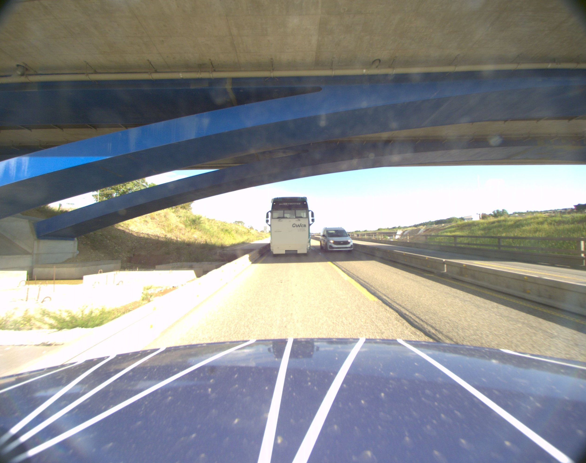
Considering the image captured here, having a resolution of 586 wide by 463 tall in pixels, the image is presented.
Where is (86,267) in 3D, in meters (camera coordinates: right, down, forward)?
(-11.70, 2.02, 11.88)

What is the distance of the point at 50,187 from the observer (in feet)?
25.1

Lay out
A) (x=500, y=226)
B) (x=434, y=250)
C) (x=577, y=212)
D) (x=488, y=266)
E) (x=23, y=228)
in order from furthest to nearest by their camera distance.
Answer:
(x=500, y=226) > (x=577, y=212) > (x=434, y=250) > (x=23, y=228) > (x=488, y=266)

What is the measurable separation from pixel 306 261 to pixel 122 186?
30.0 ft

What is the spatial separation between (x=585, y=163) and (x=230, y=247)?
1076 inches

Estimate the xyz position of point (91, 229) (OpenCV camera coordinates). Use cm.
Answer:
(-1271, -13, 1327)

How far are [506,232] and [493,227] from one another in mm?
6487

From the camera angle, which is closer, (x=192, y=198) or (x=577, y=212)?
(x=192, y=198)

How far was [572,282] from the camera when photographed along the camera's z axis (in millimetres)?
6330

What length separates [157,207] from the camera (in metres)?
13.2

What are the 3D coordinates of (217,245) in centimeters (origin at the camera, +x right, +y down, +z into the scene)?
(-786, 146, 2194)

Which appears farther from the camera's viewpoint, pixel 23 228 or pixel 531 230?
pixel 531 230

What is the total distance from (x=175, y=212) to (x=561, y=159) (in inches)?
1425

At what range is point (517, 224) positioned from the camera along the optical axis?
149ft

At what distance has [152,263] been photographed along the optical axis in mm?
16808

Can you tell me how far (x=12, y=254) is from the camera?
11.0 metres

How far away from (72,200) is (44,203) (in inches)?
34.0

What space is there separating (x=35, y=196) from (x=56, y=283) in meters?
5.47

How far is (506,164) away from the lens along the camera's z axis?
16.7m

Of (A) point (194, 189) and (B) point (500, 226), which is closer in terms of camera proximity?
(A) point (194, 189)

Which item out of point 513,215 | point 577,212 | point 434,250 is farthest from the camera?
point 513,215

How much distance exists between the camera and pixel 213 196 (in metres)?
13.8

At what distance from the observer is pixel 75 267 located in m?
11.3
